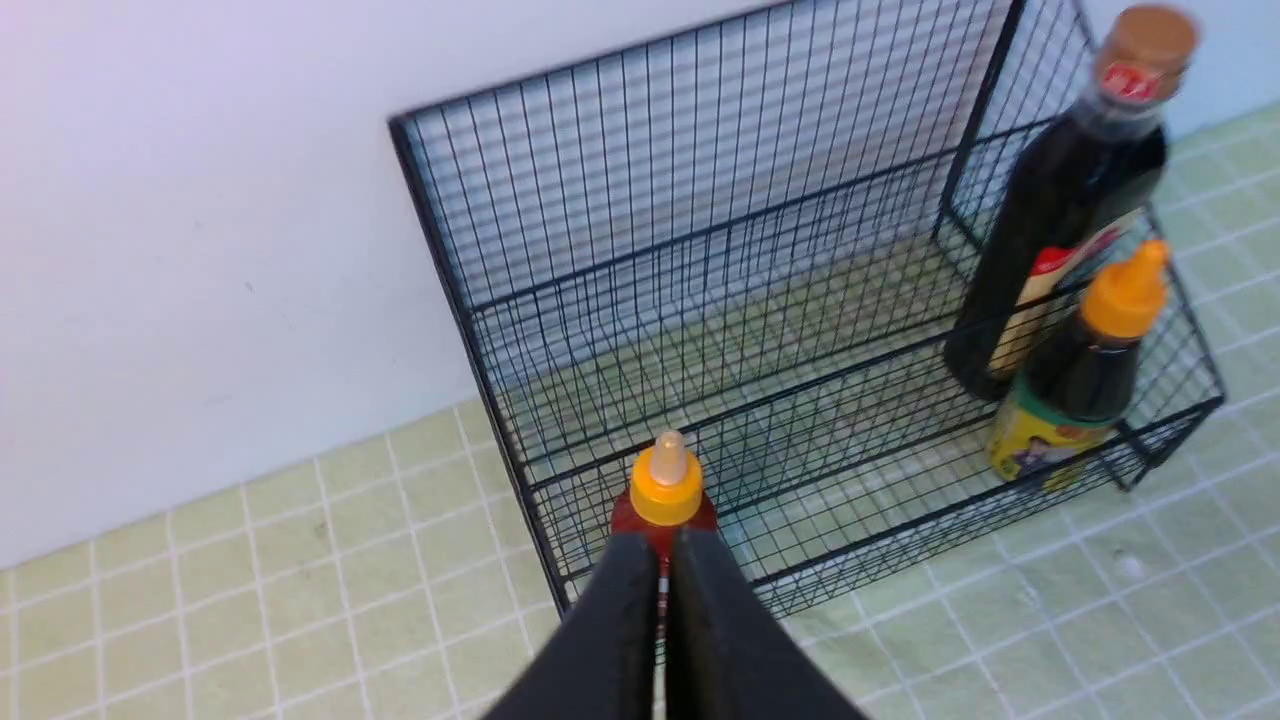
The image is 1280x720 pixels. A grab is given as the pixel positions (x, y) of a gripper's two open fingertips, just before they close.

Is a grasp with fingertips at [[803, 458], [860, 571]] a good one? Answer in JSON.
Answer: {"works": false, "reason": "finger_hits_object"}

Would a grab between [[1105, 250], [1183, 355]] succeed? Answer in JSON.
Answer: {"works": true}

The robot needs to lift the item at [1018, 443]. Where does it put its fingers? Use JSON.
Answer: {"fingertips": [[1086, 248], [1153, 366]]}

